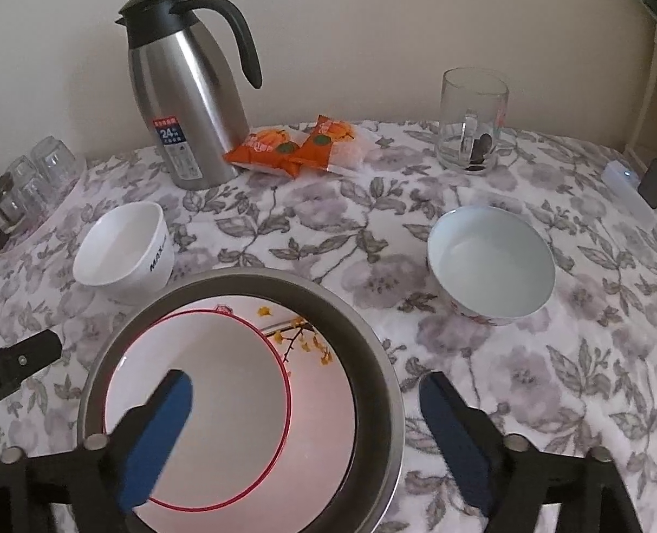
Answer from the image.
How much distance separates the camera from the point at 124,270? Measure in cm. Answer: 34.2 cm
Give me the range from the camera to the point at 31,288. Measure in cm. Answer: 34.9 cm
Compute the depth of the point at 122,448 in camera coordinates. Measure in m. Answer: 0.060 m
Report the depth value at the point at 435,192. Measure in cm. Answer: 35.3 cm
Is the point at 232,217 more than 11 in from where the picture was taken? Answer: yes
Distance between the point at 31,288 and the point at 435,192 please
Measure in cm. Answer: 57.2 cm
